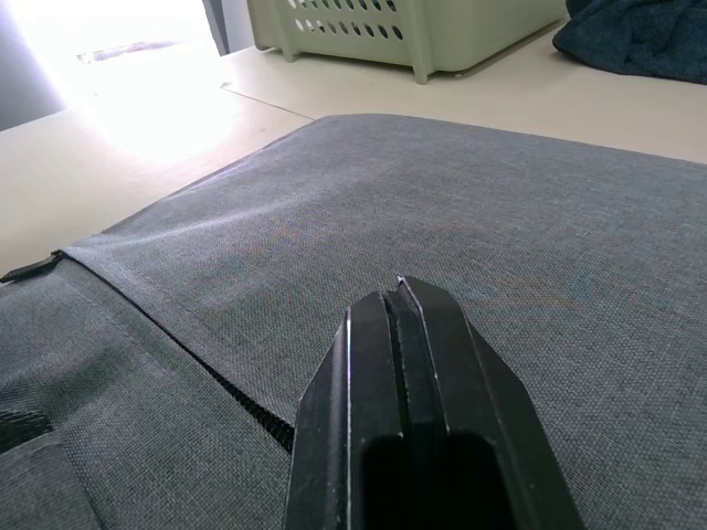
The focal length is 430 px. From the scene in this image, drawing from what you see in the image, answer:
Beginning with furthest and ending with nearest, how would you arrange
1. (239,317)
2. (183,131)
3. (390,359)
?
(183,131) > (239,317) > (390,359)

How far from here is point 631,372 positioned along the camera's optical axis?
0.089m

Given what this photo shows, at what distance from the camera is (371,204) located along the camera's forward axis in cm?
15.7

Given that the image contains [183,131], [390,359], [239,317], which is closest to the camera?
[390,359]

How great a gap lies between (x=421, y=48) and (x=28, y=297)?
33.5 centimetres

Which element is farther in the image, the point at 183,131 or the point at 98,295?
the point at 183,131

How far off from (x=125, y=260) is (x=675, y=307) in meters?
0.169

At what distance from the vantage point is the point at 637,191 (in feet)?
0.481

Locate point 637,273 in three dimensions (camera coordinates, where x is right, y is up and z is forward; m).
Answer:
(0.074, -0.003, 0.112)

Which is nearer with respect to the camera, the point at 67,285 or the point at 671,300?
the point at 671,300

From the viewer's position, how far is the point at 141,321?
127 millimetres

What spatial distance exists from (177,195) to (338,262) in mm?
131

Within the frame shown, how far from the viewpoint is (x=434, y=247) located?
12.9 centimetres

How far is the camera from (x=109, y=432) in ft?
0.325

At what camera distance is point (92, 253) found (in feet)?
0.549

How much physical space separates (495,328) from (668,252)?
59 millimetres

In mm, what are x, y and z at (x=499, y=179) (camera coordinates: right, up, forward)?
(55, 32, 164)

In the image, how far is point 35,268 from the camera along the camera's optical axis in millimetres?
169

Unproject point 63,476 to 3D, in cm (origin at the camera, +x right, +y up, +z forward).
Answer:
(-6.1, -4.5, 9.1)

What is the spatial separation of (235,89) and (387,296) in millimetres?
441

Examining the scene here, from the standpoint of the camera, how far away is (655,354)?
91 millimetres

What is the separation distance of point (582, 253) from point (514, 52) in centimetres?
33.9

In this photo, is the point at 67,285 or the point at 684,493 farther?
the point at 67,285
